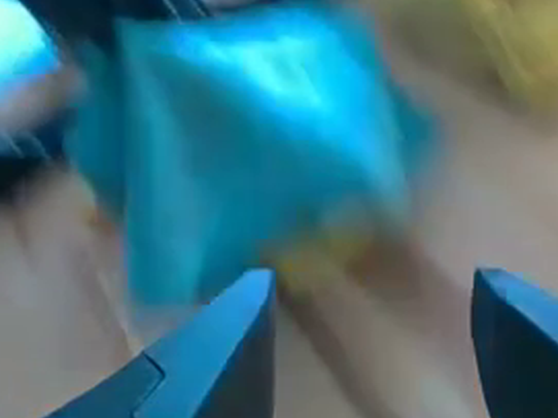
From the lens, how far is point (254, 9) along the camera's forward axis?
0.608 m

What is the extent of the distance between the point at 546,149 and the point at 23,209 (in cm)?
39.6

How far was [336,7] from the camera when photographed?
1.908 feet

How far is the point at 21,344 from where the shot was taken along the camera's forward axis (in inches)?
17.82

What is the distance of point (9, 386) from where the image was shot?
43.3 centimetres

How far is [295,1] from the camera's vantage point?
0.604 metres

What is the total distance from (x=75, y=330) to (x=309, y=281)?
0.159 metres

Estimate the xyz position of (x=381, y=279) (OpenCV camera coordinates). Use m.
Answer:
(0.061, 0.040, 0.388)

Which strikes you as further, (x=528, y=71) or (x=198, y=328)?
(x=528, y=71)

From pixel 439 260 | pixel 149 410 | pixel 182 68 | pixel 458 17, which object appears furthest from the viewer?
pixel 458 17

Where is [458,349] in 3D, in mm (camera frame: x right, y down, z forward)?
(94, 72, 345)

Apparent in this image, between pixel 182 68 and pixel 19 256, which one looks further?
pixel 19 256

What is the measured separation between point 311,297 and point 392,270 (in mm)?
50

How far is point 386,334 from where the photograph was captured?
1.197ft

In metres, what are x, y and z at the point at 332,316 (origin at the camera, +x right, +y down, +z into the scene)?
(0.031, 0.061, 0.383)

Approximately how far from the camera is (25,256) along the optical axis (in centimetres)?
50.7

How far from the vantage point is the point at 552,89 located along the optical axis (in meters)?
0.425

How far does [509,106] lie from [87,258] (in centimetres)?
31.2

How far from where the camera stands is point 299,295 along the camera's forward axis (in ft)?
1.315

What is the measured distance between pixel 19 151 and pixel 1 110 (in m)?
0.116

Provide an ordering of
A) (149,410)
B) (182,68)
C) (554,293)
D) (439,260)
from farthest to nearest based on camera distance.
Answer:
(439,260), (554,293), (182,68), (149,410)

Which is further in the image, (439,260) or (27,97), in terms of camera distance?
(27,97)

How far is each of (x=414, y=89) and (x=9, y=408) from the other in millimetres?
342
